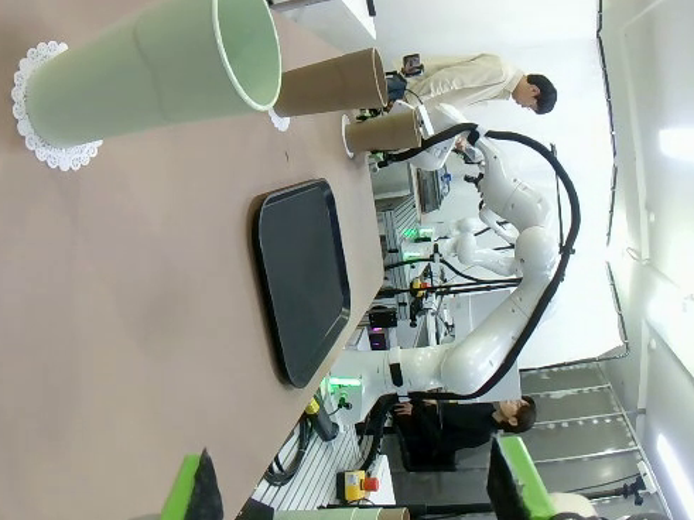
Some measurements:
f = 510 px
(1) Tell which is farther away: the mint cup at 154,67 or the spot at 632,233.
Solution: It would be the spot at 632,233.
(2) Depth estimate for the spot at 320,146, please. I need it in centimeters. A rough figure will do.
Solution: Close to 91 centimeters.
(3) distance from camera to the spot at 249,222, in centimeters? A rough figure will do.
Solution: It's about 61 centimeters away.
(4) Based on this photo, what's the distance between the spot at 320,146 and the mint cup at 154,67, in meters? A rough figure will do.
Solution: Roughly 0.67 meters in a straight line.
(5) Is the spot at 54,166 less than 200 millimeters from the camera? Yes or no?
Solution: No
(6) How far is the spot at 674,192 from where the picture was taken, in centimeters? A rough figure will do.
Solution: I'd say 297 centimeters.
